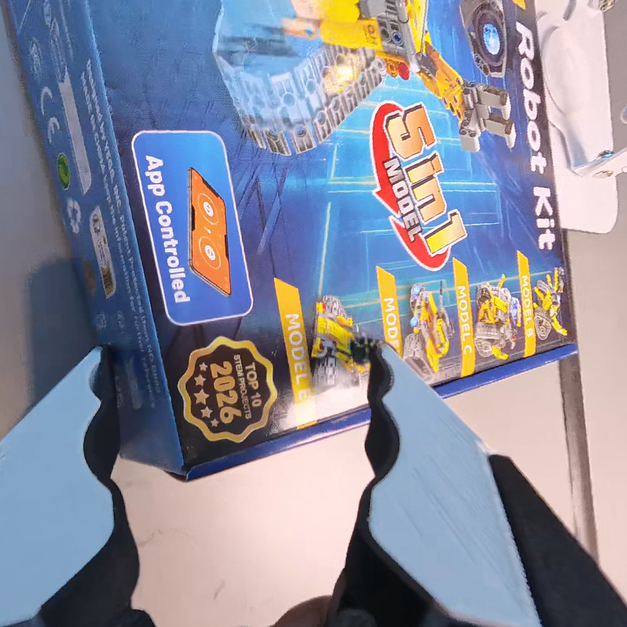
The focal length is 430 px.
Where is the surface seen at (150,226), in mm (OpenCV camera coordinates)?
(-45, -22, 115)

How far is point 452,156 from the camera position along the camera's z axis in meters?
0.198

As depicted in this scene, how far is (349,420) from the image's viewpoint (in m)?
0.146

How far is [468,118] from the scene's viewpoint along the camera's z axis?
0.209m

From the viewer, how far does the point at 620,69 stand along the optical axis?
48.1 cm

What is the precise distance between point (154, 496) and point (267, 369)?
0.266ft

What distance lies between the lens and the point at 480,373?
197 millimetres

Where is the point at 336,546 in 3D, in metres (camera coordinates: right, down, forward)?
(0.011, 0.121, 0.206)

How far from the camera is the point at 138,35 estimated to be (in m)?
0.121

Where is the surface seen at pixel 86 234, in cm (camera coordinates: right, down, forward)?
(-7.6, -2.5, 13.7)

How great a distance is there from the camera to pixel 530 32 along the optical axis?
24.8 centimetres

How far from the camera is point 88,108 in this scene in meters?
0.120

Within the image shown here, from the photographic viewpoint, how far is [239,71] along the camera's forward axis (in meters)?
0.139

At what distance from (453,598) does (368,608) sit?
17 mm
